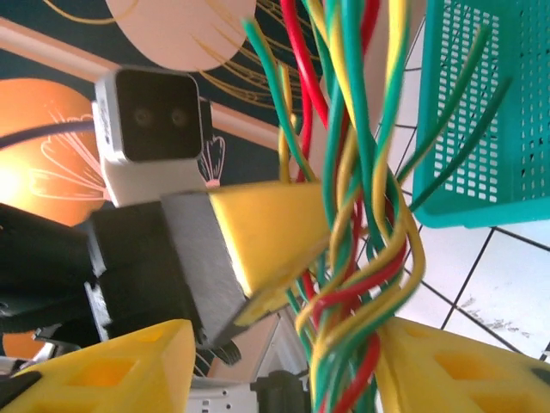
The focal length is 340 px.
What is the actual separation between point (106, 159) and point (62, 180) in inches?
20.85

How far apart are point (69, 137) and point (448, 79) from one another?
58.7 centimetres

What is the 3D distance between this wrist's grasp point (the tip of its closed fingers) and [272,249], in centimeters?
2.4

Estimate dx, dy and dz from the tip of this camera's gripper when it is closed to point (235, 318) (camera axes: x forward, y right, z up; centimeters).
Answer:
(1.8, -1.5, -0.1)

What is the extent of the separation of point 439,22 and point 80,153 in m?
0.585

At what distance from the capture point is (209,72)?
24.08 inches

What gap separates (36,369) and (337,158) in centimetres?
7.9

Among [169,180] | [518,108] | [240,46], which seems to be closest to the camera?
[169,180]

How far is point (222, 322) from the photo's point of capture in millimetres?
115

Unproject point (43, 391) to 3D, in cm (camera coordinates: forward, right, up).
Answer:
(5.9, -4.1, -3.2)

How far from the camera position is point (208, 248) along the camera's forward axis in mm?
114

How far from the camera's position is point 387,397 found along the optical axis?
0.081m

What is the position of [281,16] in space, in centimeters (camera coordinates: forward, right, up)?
(61.6, 1.2, 35.3)

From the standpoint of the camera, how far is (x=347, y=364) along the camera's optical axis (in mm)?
80

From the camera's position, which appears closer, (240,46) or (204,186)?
(204,186)

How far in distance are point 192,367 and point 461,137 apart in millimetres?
389

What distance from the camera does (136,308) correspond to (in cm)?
13.3

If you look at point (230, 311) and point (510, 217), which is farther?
point (510, 217)

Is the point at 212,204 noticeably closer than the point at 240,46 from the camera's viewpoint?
Yes

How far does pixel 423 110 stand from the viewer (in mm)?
374

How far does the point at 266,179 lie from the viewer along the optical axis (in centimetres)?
70.0

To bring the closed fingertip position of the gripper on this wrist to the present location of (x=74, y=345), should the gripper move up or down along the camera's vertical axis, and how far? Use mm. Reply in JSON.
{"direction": "down", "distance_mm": 53}

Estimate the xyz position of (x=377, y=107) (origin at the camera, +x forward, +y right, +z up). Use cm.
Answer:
(64.3, 19.6, 19.6)

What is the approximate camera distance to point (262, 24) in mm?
611

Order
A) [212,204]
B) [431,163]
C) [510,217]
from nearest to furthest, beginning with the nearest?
[212,204] → [510,217] → [431,163]

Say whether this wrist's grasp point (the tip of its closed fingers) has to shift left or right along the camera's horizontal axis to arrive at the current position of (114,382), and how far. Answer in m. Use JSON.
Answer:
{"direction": "left", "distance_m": 0.036}

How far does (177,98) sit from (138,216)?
6.1cm
